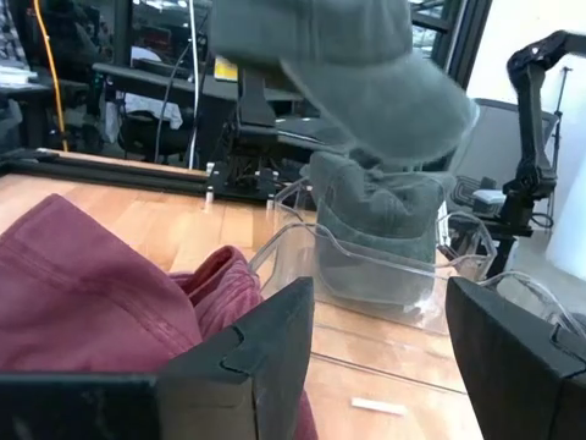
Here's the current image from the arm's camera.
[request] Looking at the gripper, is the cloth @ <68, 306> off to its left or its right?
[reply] Left.
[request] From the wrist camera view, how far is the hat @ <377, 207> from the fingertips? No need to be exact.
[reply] Approximately 32 cm.
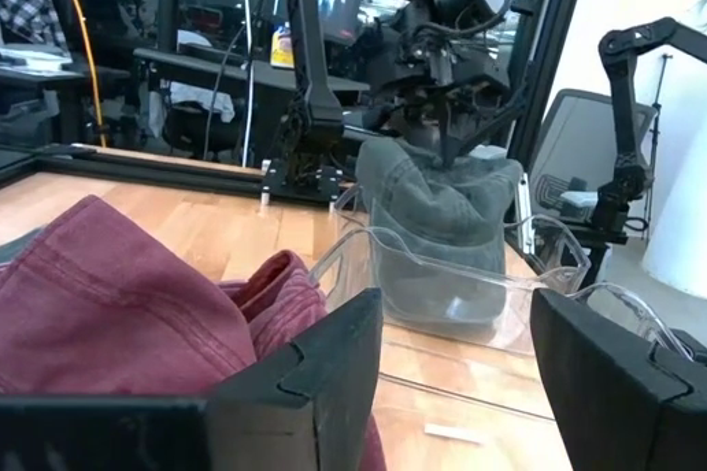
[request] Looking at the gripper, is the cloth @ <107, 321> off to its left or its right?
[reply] Left.
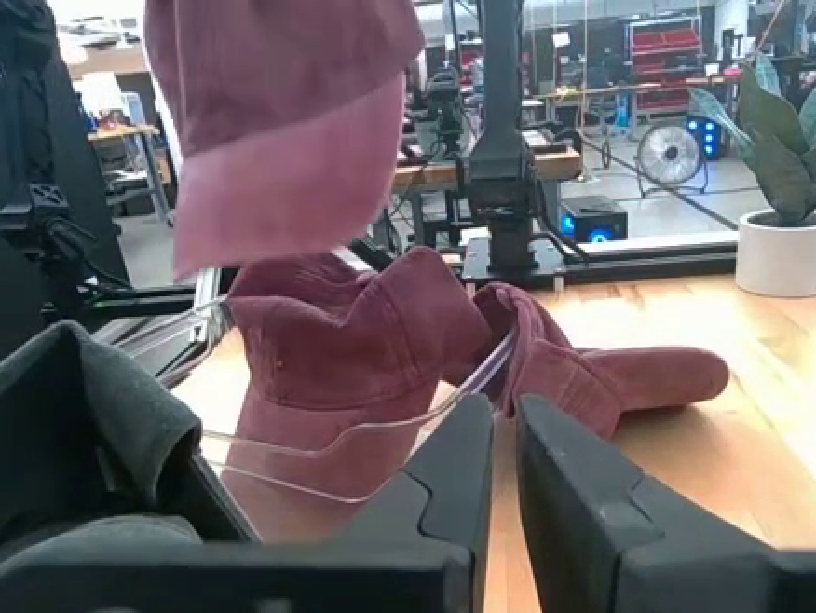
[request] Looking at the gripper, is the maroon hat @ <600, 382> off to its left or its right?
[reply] Right.
